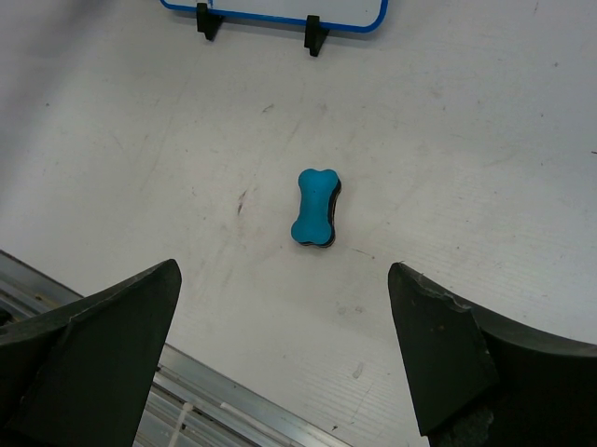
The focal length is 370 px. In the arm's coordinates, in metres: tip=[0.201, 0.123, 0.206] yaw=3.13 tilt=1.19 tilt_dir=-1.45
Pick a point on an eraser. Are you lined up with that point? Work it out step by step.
Eraser: at (315, 207)
Spot straight below the gripper: (358, 306)
Offset right in the image ≈ -0.033 m
Offset up in the image ≈ 0.090 m
Image right, in the arm's axes = (cos(yaw), sin(yaw)) = (cos(3.13), sin(3.13)) = (-1.000, 0.012)
Image up, in the arm's axes = (-sin(yaw), cos(yaw)) = (-0.012, -1.000)
Move = offset right × image right + offset up × image up = -0.033 × (-1.000, 0.012) + 0.090 × (-0.012, -1.000) = (0.032, -0.090) m
Goal = tip + move = (0.201, 0.123) + (0.032, -0.090) = (0.233, 0.033) m
Length of the move = √(0.032² + (-0.090)²) = 0.096 m
Lined up (within 0.02 m)? 0.096 ≥ 0.02, so no
